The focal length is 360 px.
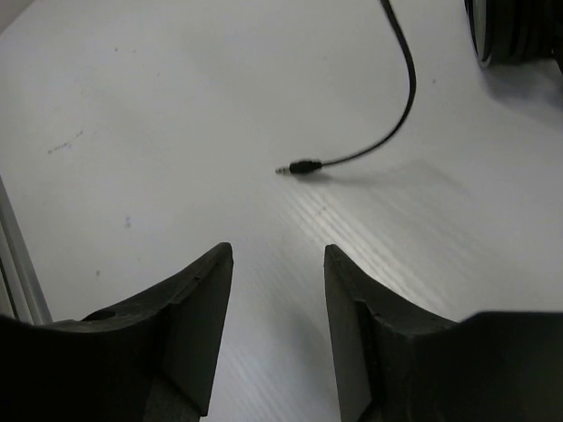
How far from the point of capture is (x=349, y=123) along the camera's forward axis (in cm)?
21.5

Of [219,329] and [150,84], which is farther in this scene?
[150,84]

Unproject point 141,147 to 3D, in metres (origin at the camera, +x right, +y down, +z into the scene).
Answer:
(-0.109, -0.049, 0.278)

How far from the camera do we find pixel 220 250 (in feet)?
0.443

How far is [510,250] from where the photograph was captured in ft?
0.523

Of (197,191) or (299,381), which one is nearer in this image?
(299,381)

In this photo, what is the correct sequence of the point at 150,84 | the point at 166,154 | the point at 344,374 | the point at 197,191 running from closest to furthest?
the point at 344,374 < the point at 197,191 < the point at 166,154 < the point at 150,84

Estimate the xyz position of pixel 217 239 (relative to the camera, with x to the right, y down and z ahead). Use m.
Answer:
(-0.039, 0.017, 0.221)

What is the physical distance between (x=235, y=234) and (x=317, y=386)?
0.095m

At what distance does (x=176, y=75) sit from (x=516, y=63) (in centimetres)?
24.0

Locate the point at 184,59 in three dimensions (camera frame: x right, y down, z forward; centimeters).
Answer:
(-8.1, -12.7, 29.7)

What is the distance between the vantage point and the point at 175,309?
0.268 ft

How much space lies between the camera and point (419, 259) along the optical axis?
173mm

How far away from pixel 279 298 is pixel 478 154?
5.05 inches

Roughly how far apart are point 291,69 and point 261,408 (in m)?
0.211

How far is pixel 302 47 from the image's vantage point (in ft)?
0.828

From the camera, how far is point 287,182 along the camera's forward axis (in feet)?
0.711

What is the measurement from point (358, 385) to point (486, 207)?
13.1 cm

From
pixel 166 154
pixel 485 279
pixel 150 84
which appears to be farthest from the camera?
pixel 150 84

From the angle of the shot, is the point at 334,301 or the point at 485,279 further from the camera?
the point at 485,279

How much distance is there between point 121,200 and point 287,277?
5.80 inches

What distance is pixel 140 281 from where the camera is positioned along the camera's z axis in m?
0.232

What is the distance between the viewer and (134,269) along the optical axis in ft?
0.779
